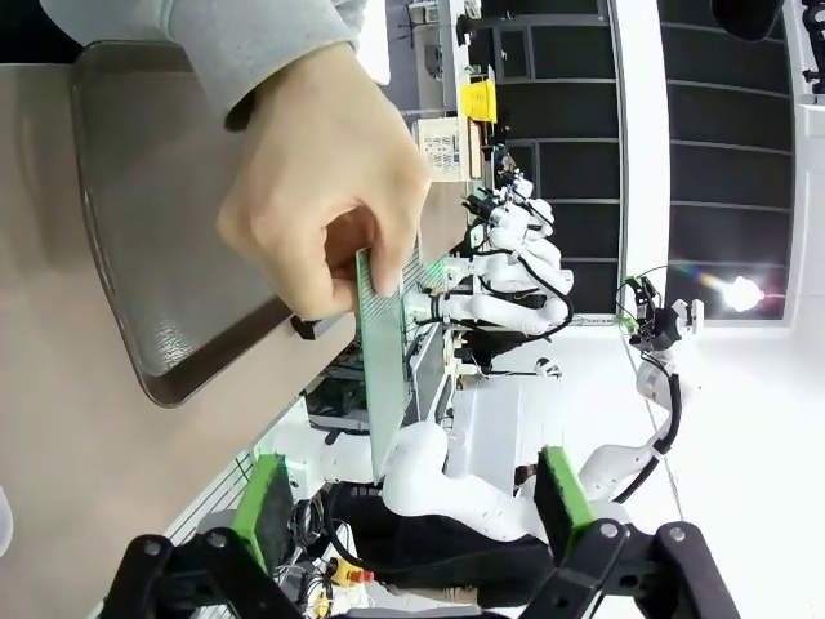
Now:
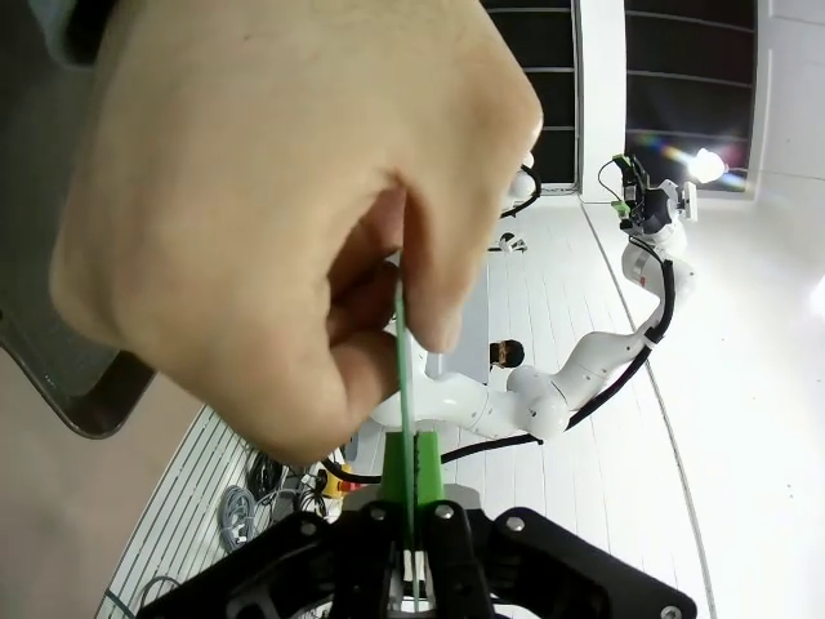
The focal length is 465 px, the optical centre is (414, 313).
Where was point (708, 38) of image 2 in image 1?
[748, 164]
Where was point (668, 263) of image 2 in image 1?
[674, 377]
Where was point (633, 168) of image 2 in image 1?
[644, 288]
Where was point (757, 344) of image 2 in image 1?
[787, 471]
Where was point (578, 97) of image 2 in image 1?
[622, 228]
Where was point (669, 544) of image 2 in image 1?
out of view
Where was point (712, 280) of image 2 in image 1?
[746, 409]
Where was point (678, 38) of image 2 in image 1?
[720, 166]
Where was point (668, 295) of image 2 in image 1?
[674, 408]
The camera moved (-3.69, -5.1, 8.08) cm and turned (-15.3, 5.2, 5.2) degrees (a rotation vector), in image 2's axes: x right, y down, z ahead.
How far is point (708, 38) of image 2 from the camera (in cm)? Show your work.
Match in image 1: (748, 164)
Lens distortion: too large to triangulate
Estimated depth ≈ 449.4 cm
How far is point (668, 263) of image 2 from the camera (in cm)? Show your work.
Match in image 1: (674, 377)
Lens distortion: too large to triangulate
Estimated depth ≈ 80.7 cm
